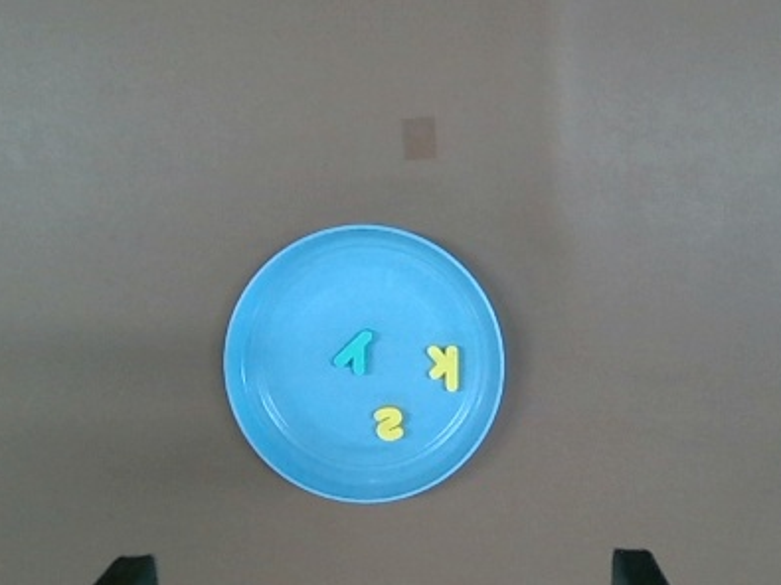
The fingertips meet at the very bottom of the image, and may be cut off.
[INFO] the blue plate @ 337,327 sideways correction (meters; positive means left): +0.063
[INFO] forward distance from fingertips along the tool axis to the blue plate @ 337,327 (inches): 15.6
